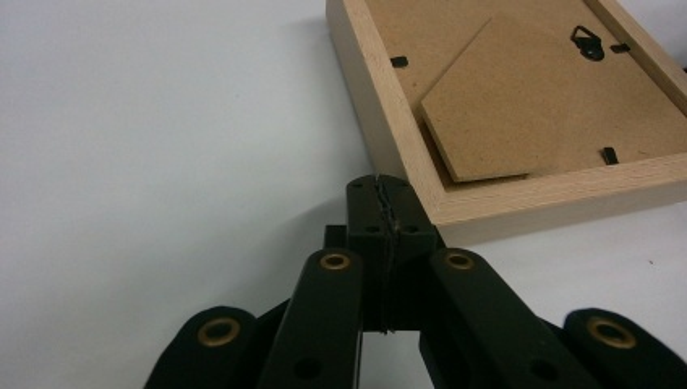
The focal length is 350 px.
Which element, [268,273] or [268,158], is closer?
[268,273]

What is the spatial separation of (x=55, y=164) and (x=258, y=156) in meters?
0.070

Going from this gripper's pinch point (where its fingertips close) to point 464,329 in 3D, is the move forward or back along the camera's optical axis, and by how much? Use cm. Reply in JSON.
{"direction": "back", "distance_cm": 5.7}

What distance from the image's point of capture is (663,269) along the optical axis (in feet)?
0.405

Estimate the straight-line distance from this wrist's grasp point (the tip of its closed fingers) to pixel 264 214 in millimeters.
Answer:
37

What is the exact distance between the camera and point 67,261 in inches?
4.24

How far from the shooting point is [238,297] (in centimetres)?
10.7

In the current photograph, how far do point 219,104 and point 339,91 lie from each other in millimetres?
50

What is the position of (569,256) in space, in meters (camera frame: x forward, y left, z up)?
(0.123, -0.079, -0.022)

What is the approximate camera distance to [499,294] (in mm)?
62

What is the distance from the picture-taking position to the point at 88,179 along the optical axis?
12.2cm

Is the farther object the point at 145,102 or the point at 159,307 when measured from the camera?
the point at 145,102

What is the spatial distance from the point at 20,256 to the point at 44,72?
81mm

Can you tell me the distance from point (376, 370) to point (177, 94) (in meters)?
0.127

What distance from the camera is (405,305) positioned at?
0.251 ft

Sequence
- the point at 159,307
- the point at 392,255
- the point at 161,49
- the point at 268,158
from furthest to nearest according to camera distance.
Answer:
the point at 161,49, the point at 268,158, the point at 159,307, the point at 392,255

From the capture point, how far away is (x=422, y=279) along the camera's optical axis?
0.075 metres

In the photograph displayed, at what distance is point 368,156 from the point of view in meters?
0.137

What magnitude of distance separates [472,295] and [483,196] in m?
0.040

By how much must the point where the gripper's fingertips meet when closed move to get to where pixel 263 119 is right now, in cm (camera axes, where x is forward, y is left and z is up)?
(2.7, 4.2, 3.8)

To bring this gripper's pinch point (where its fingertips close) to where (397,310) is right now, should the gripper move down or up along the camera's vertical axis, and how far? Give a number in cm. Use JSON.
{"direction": "down", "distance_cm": 1.8}

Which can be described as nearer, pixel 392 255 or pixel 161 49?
pixel 392 255

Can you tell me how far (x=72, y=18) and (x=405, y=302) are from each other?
0.191m

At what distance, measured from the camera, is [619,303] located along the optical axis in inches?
4.57

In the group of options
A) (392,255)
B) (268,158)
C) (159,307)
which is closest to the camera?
(392,255)

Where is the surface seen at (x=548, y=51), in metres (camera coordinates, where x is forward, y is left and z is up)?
(0.142, -0.083, 0.058)

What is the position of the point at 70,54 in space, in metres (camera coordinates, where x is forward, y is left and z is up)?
(0.149, 0.117, 0.060)
